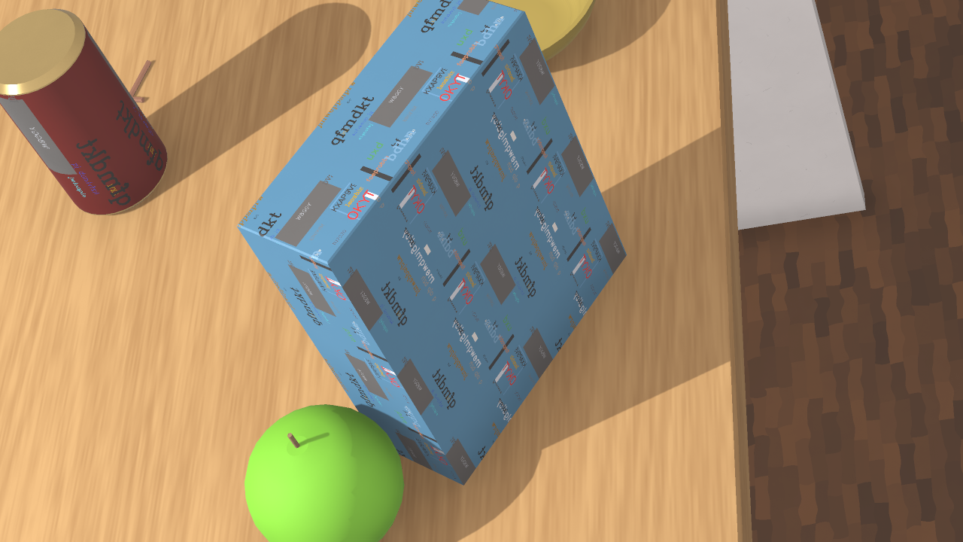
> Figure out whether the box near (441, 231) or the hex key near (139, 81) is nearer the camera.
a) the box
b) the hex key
a) the box
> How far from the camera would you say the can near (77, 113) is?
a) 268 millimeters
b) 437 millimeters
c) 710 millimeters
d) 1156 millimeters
d) 1156 millimeters
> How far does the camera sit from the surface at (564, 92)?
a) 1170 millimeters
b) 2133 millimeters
a) 1170 millimeters
